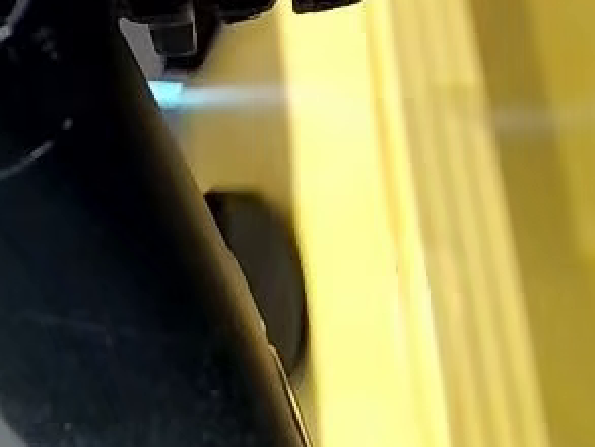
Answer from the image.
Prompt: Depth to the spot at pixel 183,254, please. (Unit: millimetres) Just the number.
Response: 66

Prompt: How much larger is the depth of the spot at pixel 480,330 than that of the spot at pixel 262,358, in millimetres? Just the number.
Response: 179

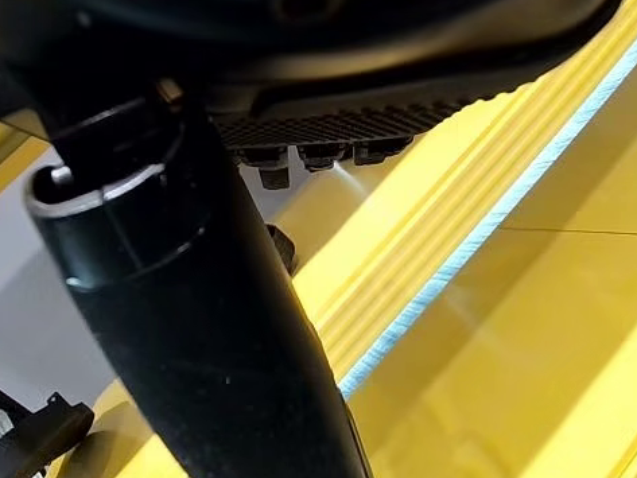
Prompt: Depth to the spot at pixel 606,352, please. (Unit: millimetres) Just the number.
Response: 541

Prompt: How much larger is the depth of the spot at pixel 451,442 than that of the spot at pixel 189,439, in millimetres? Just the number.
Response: 507

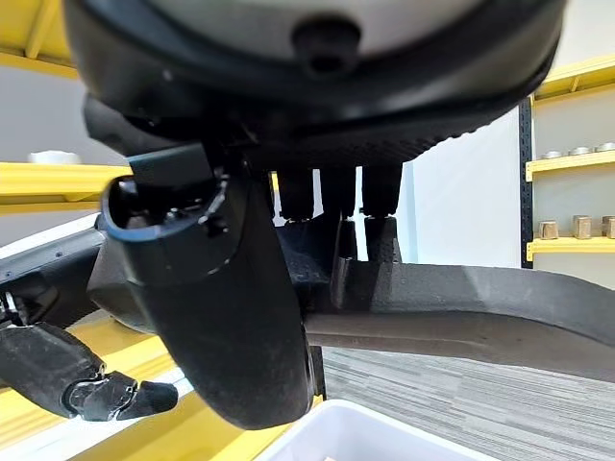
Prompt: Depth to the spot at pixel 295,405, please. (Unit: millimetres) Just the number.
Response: 84

